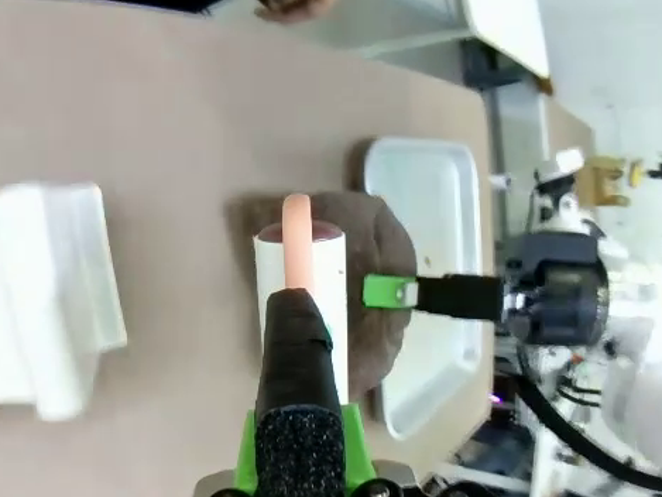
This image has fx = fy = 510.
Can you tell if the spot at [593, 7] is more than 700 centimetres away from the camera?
No.
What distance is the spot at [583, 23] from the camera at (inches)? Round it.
125 inches.
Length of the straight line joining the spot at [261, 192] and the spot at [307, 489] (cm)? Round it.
37 centimetres.
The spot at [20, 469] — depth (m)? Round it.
0.26 metres.
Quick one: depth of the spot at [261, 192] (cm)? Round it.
45 centimetres.
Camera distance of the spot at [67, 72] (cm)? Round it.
30 centimetres.
